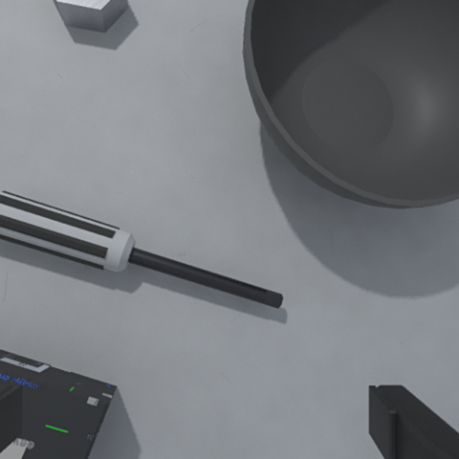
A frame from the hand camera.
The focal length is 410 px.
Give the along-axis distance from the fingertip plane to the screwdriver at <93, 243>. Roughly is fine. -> Something like 9 centimeters.
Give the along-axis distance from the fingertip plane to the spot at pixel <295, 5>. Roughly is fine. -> Something like 13 centimeters.
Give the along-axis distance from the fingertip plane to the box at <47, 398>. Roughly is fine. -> Something like 6 centimeters.
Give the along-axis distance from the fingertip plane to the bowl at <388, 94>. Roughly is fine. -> Something like 16 centimeters.
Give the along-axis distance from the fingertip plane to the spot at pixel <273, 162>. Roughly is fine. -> Something like 14 centimeters.
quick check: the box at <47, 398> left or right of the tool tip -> Left, as far as I can tell.
